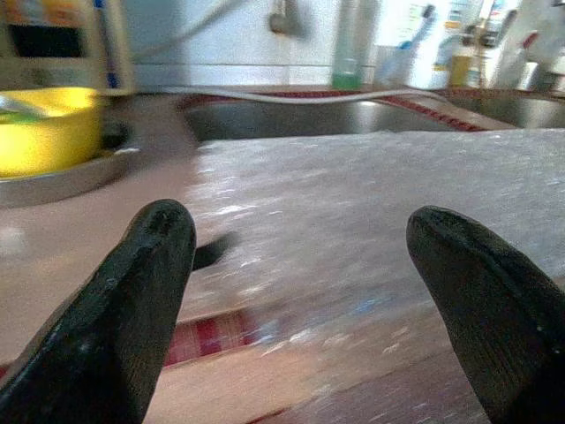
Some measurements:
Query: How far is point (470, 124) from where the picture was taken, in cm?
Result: 55.4 cm
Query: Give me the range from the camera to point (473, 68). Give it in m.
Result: 0.829 m
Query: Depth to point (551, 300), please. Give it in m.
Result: 0.062 m
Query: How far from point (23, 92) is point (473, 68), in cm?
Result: 87.3 cm
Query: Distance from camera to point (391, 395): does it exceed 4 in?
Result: Yes
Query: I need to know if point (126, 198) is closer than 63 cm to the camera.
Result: Yes
